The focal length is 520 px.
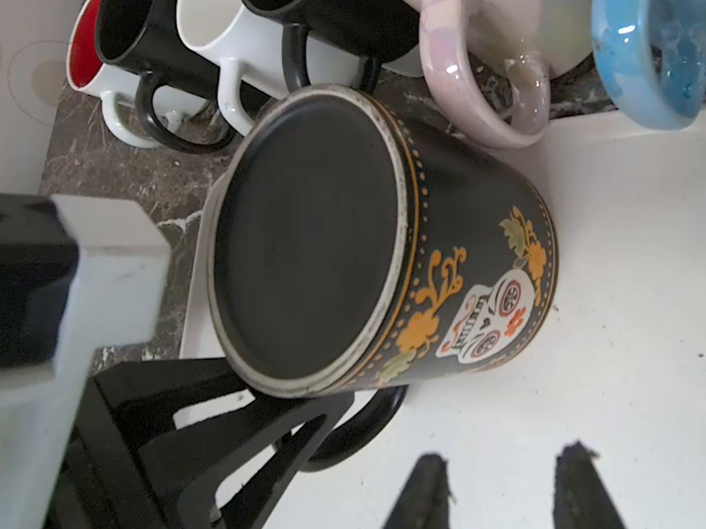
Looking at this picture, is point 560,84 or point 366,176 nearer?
point 366,176

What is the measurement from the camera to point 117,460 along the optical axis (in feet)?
0.624

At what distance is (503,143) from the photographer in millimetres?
202

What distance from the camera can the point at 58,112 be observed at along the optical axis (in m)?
0.717

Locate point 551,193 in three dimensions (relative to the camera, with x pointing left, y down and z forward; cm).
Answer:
(-9.8, -3.2, 23.8)

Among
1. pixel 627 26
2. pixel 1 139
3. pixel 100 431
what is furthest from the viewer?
pixel 1 139

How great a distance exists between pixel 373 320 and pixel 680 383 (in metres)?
0.130

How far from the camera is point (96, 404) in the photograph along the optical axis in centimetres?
20.4

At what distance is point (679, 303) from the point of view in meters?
0.192

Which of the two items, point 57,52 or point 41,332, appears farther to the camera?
point 57,52

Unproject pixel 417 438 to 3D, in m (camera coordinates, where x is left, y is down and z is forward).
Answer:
(-0.037, 0.084, 0.287)

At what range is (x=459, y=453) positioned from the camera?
0.876ft

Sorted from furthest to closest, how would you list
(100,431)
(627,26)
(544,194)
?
(544,194) > (100,431) > (627,26)

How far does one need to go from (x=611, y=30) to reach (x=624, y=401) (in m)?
0.148

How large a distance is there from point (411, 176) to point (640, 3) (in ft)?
0.274

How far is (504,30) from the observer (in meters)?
0.199

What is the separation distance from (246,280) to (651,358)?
0.545 ft

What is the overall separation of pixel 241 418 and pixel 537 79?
178mm

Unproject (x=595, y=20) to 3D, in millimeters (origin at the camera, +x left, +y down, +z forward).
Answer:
(-71, -68, 134)

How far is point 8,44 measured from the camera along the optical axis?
740 millimetres

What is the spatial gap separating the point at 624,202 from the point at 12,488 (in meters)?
0.217

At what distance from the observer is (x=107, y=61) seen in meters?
0.381

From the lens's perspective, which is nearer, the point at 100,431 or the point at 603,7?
the point at 603,7
